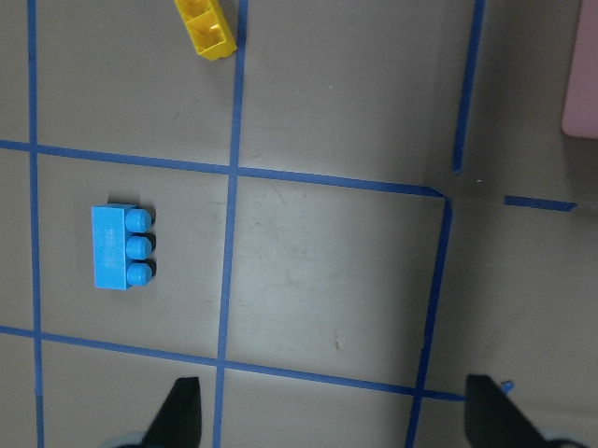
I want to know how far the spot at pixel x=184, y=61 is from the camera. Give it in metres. Around 0.471 metres
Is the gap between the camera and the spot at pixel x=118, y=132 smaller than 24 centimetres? No
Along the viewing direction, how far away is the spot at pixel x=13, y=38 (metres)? Around 0.486 metres
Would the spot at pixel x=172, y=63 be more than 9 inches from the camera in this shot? Yes
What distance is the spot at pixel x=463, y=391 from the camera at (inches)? Around 20.0 inches
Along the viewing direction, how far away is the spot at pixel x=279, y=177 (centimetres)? Around 48.4 centimetres
